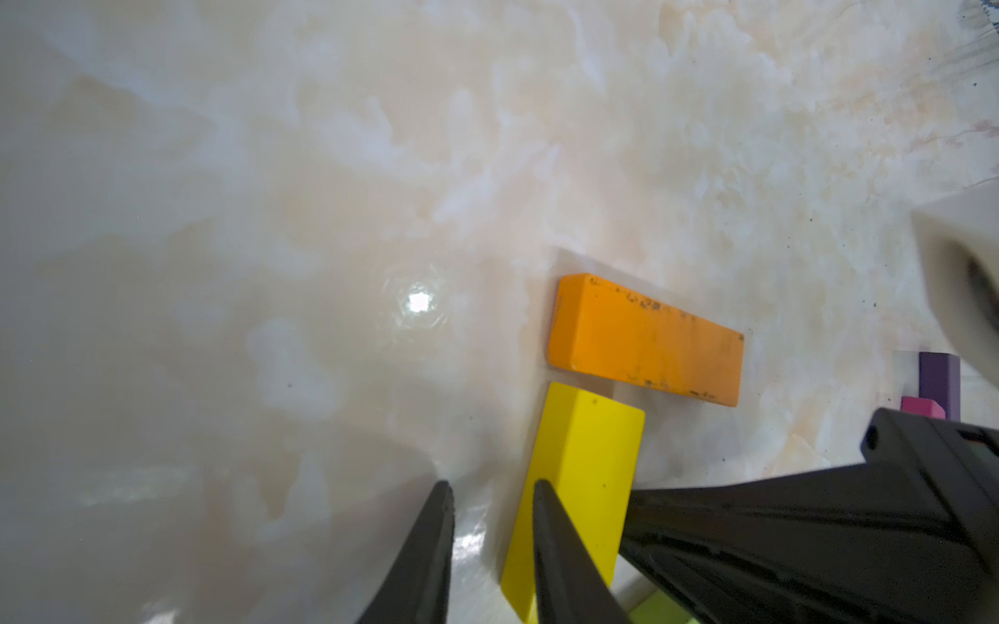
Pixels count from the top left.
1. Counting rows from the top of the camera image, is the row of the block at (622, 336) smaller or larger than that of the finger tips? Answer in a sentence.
The row number is smaller for the block at (622, 336).
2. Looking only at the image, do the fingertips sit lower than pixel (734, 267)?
Yes.
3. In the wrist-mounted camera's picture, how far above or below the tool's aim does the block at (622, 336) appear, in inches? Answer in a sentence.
The up/down offset of the block at (622, 336) from the tool axis, in the gripper frame, is 1.2 inches up.
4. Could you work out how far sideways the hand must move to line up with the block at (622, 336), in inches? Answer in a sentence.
Seen from the wrist camera, the block at (622, 336) is offset from the fingertips by 1.6 inches to the right.
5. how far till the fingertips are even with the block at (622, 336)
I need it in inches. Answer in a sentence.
Counting only the direction the gripper points, the block at (622, 336) is ahead of the jaw tips by 1.3 inches.
